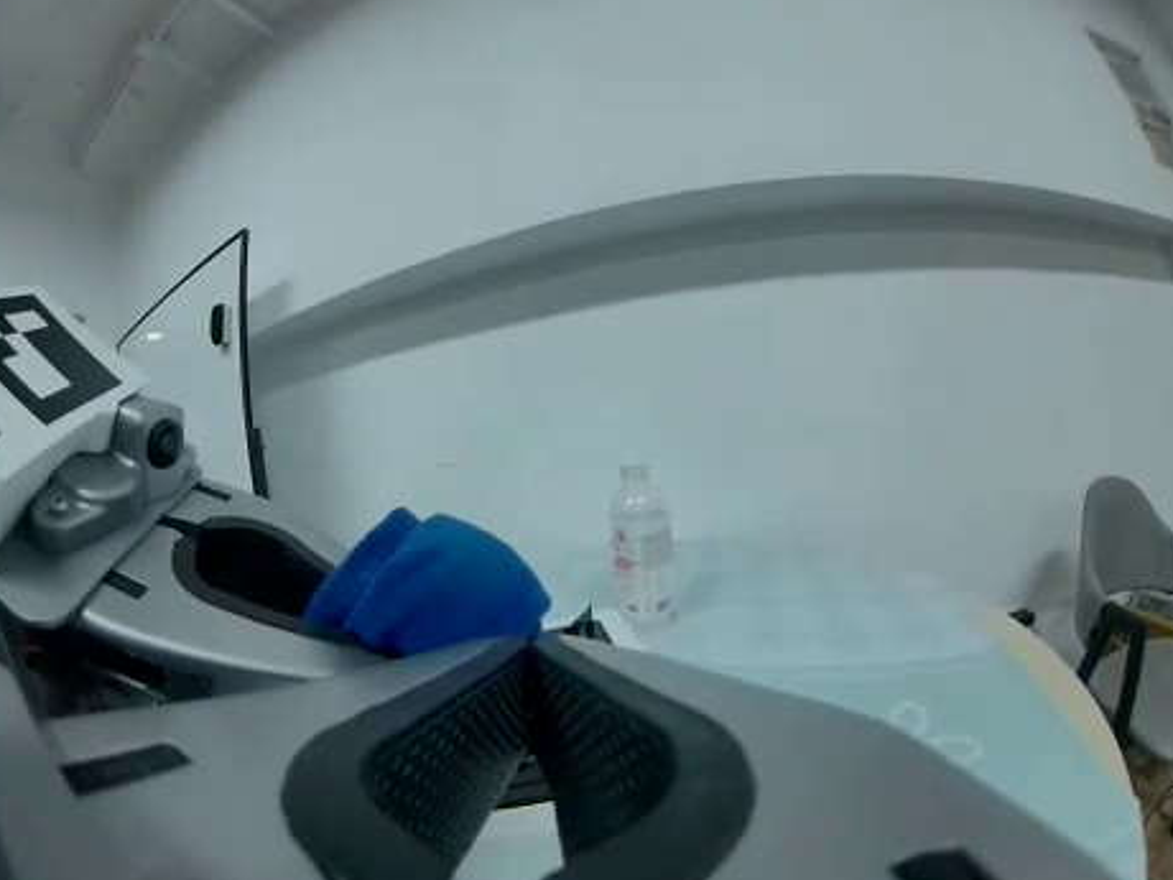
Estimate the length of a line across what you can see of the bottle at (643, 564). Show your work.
True size: about 21.6 cm
Endpoints: (637, 465), (647, 623)
Apparent size = sqrt((647 - 637)^2 + (623 - 465)^2) = 158 px
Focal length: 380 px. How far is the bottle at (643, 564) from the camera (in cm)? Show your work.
Depth = focal length * true size / apparent size = 380 * 21.6 / 158 = 51.9 cm
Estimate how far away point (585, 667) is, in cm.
8.5
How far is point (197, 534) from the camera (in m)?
0.109
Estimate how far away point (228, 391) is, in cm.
87.0
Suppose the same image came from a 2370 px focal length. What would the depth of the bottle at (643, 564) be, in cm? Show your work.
Depth = focal length * true size / apparent size = 2370 * 21.6 / 158 = 324.0 cm
